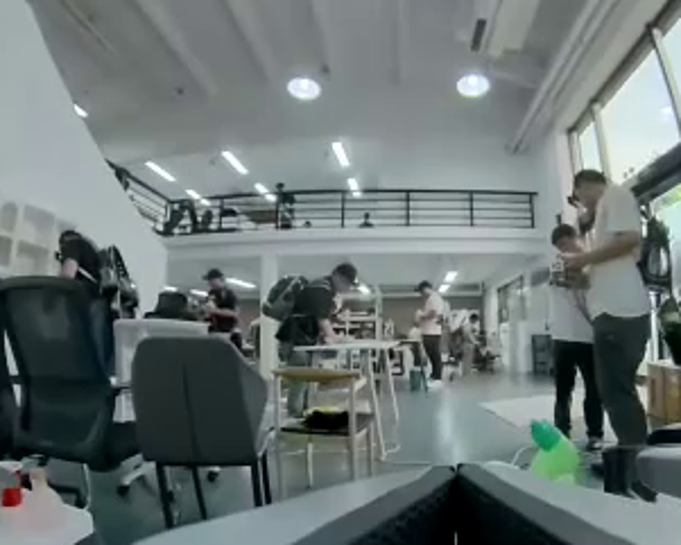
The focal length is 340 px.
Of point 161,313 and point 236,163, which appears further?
point 236,163

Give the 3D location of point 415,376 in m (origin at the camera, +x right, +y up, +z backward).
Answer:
(0.987, -1.458, -4.530)

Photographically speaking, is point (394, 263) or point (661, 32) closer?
point (661, 32)

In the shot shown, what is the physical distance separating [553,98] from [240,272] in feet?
20.93

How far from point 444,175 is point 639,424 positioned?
5839mm

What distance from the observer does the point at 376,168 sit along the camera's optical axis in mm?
6650

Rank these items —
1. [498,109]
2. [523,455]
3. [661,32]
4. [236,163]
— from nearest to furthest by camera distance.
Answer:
1. [523,455]
2. [661,32]
3. [498,109]
4. [236,163]

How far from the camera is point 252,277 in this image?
6.89m

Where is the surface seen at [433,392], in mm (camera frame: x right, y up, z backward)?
(1195, -1644, -4329)

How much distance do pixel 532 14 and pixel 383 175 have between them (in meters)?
3.86

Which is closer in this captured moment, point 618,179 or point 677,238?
point 677,238

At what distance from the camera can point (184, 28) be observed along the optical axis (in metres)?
5.08

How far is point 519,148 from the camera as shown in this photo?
5.78m

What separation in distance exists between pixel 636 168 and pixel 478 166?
3.24 meters

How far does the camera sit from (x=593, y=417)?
5.616 feet

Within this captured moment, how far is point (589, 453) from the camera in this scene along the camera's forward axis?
1.58m

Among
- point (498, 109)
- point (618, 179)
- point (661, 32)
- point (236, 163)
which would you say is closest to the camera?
point (661, 32)

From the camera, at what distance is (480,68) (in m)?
5.10

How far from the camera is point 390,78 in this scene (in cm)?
598.1

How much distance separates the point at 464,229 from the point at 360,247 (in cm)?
188.7

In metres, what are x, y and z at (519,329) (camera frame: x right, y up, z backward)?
(3.281, -1.068, -5.662)

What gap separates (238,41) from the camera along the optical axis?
5.45 meters

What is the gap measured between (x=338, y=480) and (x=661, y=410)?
259.8cm
